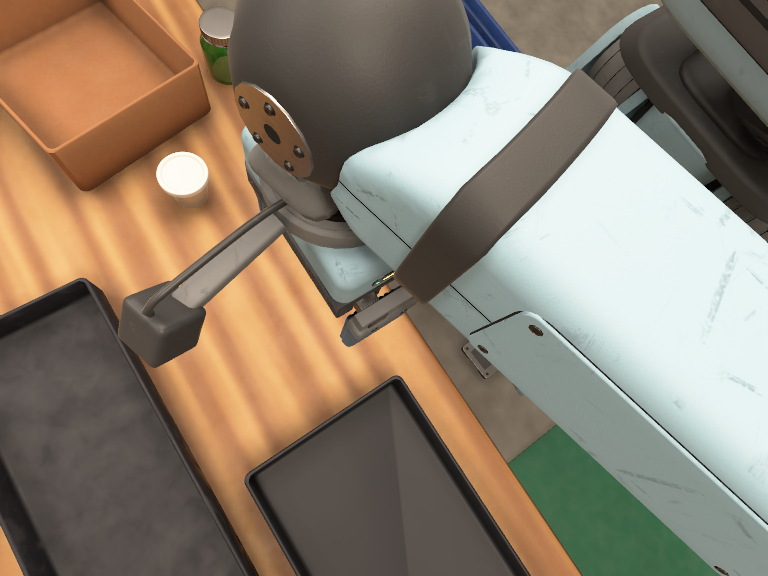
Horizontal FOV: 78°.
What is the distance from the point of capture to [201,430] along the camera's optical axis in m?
0.590

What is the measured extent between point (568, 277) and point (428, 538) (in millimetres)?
572

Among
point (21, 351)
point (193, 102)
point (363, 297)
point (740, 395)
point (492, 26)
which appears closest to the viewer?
point (740, 395)

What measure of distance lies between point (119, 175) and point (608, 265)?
0.717 m

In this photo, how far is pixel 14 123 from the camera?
0.668 m

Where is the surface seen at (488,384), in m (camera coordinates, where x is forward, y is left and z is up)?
(1.475, -0.325, -0.300)

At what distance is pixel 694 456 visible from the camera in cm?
11.8

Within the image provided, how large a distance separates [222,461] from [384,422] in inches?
8.13

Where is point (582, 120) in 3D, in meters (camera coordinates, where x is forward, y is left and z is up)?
(0.124, -0.052, 0.044)

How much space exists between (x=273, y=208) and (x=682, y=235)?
14.1 centimetres

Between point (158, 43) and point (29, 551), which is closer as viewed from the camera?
point (29, 551)

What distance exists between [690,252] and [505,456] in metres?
1.422

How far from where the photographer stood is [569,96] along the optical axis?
126 mm

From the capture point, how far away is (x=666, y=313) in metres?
0.116

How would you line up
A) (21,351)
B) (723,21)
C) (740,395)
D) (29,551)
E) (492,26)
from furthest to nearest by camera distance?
(492,26)
(21,351)
(29,551)
(723,21)
(740,395)

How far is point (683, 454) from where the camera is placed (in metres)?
0.119

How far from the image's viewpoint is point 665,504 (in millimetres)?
147

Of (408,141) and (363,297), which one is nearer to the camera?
(408,141)

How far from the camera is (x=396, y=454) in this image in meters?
0.615

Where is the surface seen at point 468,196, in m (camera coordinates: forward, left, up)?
(0.114, -0.020, 0.022)

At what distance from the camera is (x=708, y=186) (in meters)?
0.729

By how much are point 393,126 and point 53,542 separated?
0.634m

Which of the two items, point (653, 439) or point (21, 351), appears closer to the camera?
point (653, 439)
